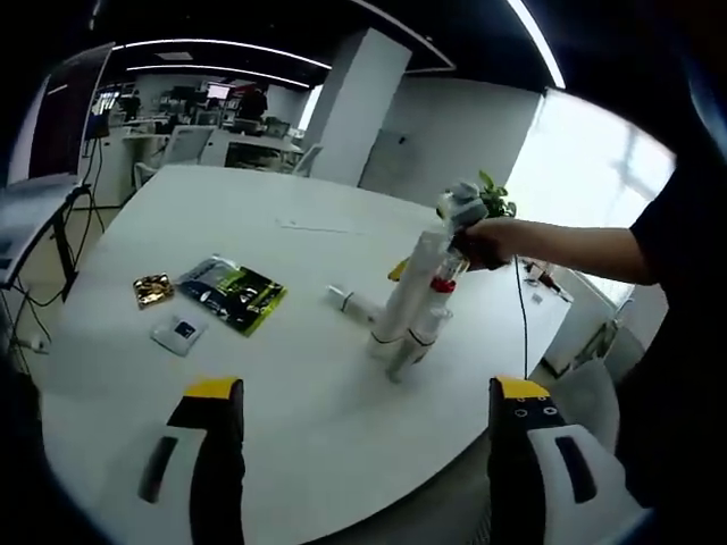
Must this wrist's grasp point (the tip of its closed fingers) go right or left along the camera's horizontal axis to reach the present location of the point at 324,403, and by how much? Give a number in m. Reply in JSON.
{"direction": "left", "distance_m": 0.046}

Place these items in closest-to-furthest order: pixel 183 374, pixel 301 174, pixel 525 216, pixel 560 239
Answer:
1. pixel 183 374
2. pixel 560 239
3. pixel 301 174
4. pixel 525 216

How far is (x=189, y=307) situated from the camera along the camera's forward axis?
0.258 meters

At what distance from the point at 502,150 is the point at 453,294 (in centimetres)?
257.3

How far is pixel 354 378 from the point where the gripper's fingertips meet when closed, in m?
0.175

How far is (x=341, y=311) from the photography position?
37.9cm

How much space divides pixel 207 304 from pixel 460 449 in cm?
38.1

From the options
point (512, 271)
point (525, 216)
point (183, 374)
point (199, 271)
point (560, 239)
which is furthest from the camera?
point (525, 216)

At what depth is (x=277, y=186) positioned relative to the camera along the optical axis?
0.830m

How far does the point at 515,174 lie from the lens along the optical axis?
2155 millimetres

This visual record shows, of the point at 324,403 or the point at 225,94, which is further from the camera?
the point at 225,94

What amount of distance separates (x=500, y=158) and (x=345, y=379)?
9.524 ft

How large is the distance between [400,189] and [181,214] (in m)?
3.400

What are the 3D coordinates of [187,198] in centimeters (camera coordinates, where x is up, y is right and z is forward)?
(20.7, -50.1, 50.6)

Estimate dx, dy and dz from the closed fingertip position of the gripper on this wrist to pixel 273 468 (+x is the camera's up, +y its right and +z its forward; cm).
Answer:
(-12.6, -8.3, 2.6)

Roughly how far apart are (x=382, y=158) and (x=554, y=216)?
2.879 metres

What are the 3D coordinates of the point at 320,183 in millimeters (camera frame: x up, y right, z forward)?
(432, -229, 1094)

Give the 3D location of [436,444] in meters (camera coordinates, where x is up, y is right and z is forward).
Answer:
(-0.205, 0.082, 0.224)

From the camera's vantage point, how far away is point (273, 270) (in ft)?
1.311

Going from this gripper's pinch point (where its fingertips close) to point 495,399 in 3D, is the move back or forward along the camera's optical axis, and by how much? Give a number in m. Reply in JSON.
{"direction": "back", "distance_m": 0.038}

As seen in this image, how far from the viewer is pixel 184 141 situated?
3.541ft

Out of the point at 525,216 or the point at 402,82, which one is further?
the point at 402,82

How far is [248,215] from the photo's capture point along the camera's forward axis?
0.545 metres

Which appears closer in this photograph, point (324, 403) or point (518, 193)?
point (324, 403)

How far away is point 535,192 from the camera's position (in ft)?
6.546

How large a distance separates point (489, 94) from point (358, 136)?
6.161 feet

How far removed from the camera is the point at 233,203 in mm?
574
